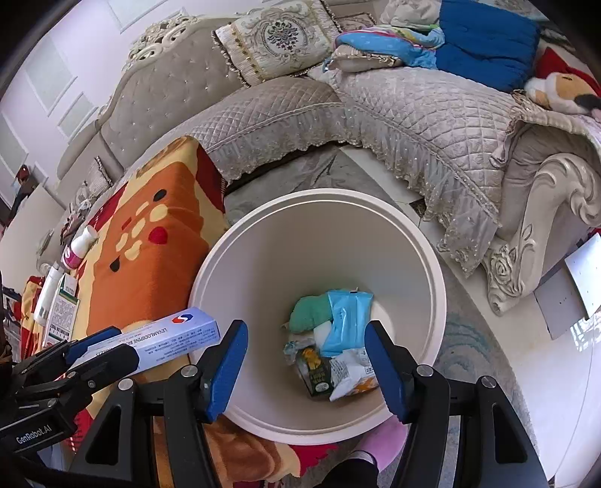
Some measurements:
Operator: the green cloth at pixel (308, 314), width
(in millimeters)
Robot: 77 mm.
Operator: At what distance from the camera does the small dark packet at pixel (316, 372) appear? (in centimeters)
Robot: 32.9 cm.
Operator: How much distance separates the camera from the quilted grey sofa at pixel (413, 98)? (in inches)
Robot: 17.1 in.
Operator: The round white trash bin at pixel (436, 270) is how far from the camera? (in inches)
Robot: 6.9 in.
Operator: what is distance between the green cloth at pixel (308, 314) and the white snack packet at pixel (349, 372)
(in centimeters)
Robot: 15.0 cm.
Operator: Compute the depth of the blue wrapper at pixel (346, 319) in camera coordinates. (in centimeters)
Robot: 38.8 cm.
